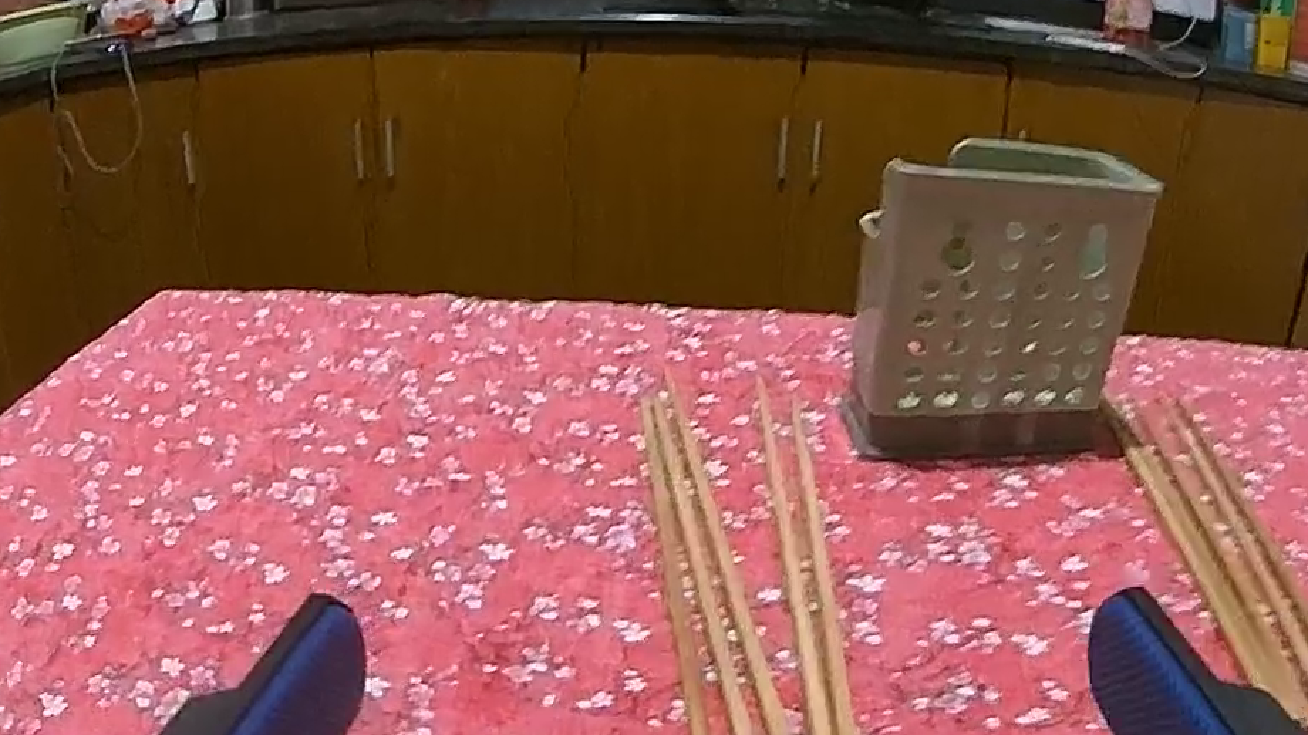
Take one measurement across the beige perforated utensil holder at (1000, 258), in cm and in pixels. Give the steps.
Actual size ~ 15.7 cm
Edges: (990, 455), (1017, 143)
Size in the image = sqrt((1017 - 990)**2 + (455 - 143)**2) = 313 px
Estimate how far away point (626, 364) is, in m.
0.491
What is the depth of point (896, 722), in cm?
26.6
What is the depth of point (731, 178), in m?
1.521
